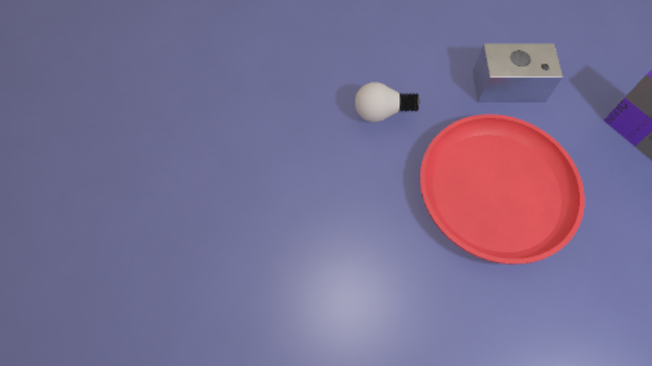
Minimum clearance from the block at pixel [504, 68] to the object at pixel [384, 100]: 5.8 cm
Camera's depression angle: 66 deg
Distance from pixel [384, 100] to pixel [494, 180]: 11.3 cm
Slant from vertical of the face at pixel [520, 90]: 0 deg
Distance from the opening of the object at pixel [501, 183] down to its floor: 1.4 cm
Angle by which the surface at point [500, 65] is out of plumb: 90 deg
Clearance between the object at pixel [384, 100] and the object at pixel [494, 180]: 2.7 cm
